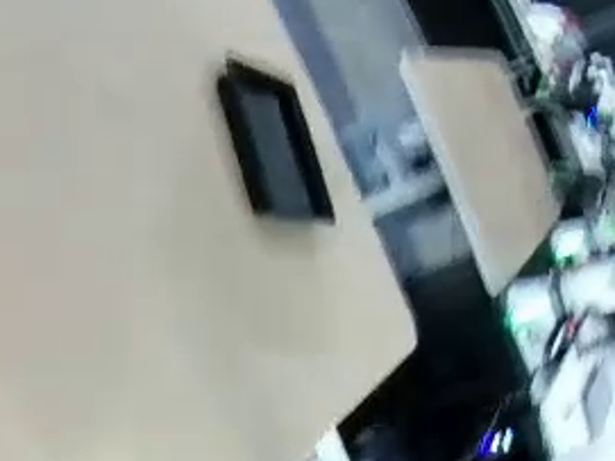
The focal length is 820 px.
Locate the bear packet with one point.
I don't see the bear packet anywhere in the frame.
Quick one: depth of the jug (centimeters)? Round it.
I can't answer that: there isn't a jug in the photo.
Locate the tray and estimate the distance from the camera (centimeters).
[275, 139], 96 cm
